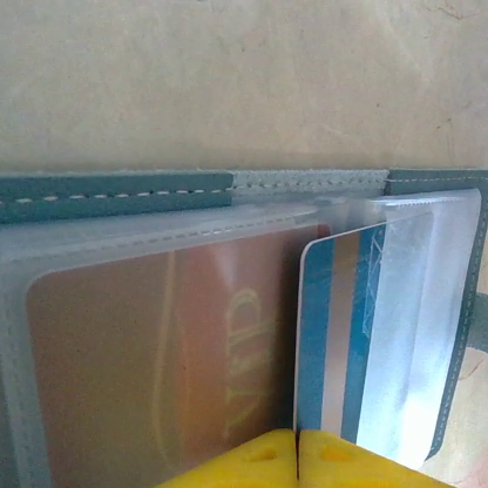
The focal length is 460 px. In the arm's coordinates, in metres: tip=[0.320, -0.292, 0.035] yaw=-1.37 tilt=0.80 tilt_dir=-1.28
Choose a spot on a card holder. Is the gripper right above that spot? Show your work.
Card holder: at (78, 194)
Where the gripper would land: (273, 440)
Offset right in the picture ≈ -0.029 m
Offset up in the picture ≈ 0.057 m
Picture right, in the arm's axes = (cos(yaw), sin(yaw)) = (cos(-1.37), sin(-1.37)) = (0.199, -0.980)
Picture up, in the arm's axes = (-sin(yaw), cos(yaw)) = (0.980, 0.199)
Move = offset right × picture right + offset up × picture up = -0.029 × (0.199, -0.980) + 0.057 × (0.980, 0.199) = (0.050, 0.040) m
New position = tip + move = (0.320, -0.292) + (0.050, 0.040) = (0.370, -0.252) m
Distance to move = √(0.050² + 0.040²) = 0.064 m
Lined up (within 0.02 m)? 0.064 ≥ 0.02, so no
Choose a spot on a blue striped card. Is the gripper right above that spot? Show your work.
Blue striped card: at (336, 340)
Where the gripper would land: (273, 440)
Offset right in the picture ≈ 0.017 m
Offset up in the picture ≈ 0.019 m
Picture right, in the arm's axes = (cos(yaw), sin(yaw)) = (cos(-1.37), sin(-1.37)) = (0.199, -0.980)
Picture up, in the arm's axes = (-sin(yaw), cos(yaw)) = (0.980, 0.199)
Move = offset right × picture right + offset up × picture up = 0.017 × (0.199, -0.980) + 0.019 × (0.980, 0.199) = (0.022, -0.013) m
New position = tip + move = (0.320, -0.292) + (0.022, -0.013) = (0.342, -0.305) m
Distance to move = √(0.022² + (-0.013)²) = 0.026 m
Lined up (within 0.02 m)? 0.026 ≥ 0.02, so no
